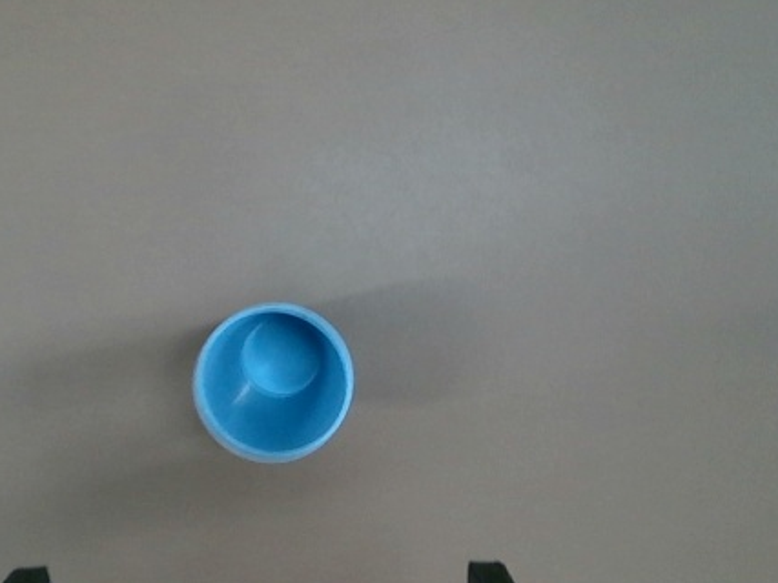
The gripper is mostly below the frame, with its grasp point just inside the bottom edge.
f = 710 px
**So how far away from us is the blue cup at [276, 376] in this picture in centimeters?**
46.4cm.

